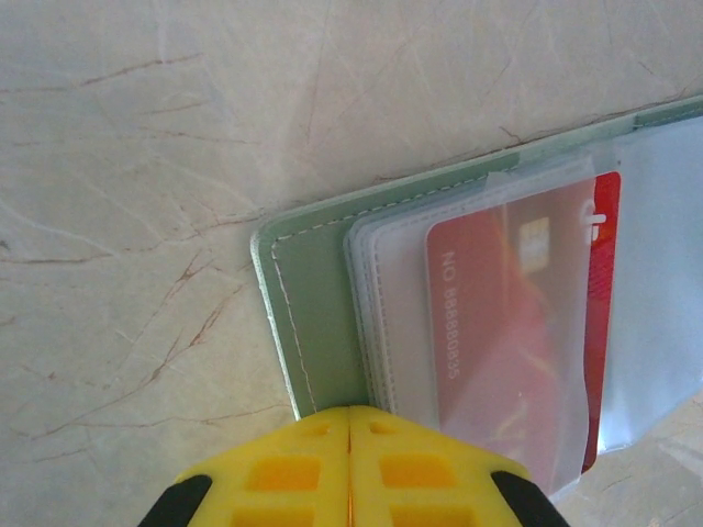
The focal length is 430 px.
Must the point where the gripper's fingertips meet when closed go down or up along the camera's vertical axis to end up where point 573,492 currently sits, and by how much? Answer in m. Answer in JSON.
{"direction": "down", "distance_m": 0.044}

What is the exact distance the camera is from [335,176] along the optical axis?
80 millimetres

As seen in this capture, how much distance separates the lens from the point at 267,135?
7.3 cm

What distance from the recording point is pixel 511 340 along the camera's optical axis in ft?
0.308

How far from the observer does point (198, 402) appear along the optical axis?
80 millimetres

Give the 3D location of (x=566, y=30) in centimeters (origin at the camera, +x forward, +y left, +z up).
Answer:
(9.5, -4.9, 5.2)

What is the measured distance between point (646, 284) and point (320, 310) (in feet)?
0.323

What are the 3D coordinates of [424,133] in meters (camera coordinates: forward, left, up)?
(0.086, -0.016, 0.026)

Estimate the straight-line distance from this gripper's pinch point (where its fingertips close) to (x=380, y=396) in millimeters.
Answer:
12

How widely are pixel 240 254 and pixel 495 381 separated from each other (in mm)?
62

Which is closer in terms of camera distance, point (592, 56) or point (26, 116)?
point (26, 116)

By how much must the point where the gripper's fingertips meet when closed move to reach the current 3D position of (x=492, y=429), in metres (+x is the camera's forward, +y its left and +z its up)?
(0.006, -0.033, -0.003)

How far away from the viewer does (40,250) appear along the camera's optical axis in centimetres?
6.3

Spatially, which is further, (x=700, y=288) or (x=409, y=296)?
(x=700, y=288)

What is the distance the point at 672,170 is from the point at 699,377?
0.080m

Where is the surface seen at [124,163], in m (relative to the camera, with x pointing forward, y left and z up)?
(0.065, 0.033, 0.015)

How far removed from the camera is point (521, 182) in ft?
0.277

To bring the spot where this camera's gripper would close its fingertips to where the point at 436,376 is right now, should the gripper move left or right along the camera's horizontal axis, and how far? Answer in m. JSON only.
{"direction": "right", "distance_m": 0.018}

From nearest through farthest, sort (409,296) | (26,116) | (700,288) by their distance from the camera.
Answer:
1. (26,116)
2. (409,296)
3. (700,288)

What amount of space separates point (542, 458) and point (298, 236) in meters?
0.086

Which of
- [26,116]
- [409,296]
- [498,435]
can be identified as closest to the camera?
[26,116]

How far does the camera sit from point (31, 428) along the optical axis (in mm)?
68

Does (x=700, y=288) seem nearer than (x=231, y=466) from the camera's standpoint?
No

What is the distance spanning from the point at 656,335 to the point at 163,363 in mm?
137

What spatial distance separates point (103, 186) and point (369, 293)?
0.152ft

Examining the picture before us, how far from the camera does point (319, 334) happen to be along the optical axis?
8.3 cm

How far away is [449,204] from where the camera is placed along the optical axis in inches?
3.10
